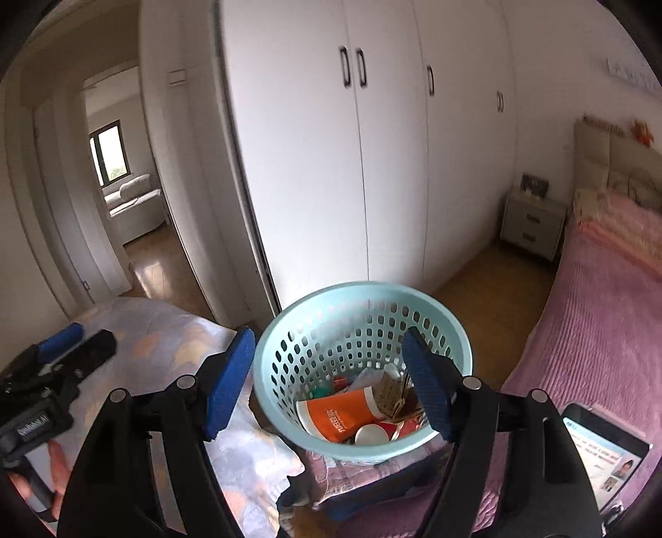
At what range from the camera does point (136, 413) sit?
0.054 meters

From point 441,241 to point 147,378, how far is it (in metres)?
1.240

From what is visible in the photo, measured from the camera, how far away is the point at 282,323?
1.132 ft

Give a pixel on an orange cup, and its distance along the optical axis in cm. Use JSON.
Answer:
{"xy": [337, 418], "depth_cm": 31.5}

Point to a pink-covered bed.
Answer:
(600, 323)

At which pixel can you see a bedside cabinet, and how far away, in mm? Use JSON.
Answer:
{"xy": [532, 224], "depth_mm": 1328}

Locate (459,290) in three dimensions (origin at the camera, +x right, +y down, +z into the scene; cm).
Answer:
(74.2, 12.6, 133.9)

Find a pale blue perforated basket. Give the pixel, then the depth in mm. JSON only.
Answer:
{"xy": [286, 352], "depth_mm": 347}

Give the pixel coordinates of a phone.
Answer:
[604,451]

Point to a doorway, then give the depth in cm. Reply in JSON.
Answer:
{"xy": [124, 186], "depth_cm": 314.6}

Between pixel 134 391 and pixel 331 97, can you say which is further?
pixel 331 97

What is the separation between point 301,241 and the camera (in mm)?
666

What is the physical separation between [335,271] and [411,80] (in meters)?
0.715

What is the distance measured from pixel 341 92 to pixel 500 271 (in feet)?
4.869

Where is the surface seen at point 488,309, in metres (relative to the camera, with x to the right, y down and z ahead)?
(0.859, 0.220, 1.186)

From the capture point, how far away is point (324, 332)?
0.405 m

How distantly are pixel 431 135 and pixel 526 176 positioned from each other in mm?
1300

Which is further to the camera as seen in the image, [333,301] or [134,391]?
[333,301]

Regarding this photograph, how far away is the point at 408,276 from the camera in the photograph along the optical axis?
1.099 m

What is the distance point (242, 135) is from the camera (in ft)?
1.489

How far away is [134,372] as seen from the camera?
25.5 centimetres

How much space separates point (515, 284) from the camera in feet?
4.252

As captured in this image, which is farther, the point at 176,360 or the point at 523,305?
the point at 523,305
